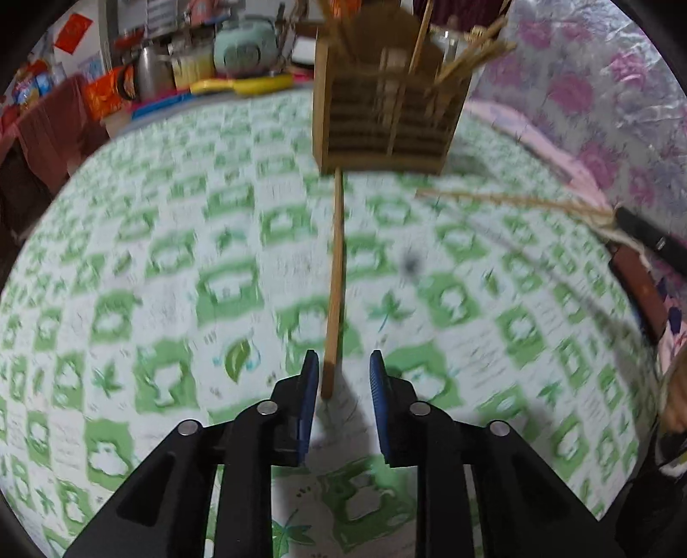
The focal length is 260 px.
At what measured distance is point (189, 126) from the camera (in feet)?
1.076

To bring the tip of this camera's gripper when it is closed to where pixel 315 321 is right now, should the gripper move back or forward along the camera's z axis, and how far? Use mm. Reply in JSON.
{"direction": "forward", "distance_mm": 21}

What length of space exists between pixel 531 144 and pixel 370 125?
0.462 metres

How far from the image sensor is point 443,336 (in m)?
0.154

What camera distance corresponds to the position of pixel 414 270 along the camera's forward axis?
18.3cm

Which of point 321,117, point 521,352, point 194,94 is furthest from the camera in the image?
point 194,94

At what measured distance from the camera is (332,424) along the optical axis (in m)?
0.119

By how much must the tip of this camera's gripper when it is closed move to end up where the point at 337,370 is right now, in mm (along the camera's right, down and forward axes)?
(-4, 6, 5)

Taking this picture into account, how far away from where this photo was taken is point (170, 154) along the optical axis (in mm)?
263

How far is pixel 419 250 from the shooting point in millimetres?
196

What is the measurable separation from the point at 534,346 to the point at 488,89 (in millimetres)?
755

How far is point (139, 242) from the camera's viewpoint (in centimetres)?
17.1

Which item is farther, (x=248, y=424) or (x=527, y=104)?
(x=527, y=104)

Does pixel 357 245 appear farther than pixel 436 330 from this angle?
Yes

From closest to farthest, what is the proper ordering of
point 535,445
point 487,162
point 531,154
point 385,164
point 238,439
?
point 238,439, point 535,445, point 385,164, point 487,162, point 531,154

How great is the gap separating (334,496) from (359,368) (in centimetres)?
7.0

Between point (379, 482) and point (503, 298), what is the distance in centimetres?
15.6

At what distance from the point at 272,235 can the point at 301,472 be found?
156mm

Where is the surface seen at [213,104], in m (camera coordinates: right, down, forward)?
(-0.285, -0.407, 0.411)

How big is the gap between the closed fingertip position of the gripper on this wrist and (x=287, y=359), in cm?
3.1

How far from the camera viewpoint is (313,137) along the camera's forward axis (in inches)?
9.76

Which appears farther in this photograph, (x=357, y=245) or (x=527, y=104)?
(x=527, y=104)

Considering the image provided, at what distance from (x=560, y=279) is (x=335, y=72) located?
28.2 cm

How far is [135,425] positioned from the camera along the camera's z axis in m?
0.097

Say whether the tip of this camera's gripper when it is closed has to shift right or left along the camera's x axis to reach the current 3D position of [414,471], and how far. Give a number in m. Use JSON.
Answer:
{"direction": "right", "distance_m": 0.035}

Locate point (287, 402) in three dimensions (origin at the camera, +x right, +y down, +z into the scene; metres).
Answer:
(-0.019, 0.037, 0.082)

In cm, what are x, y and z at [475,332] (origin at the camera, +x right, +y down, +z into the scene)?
(8.6, 2.6, 15.9)
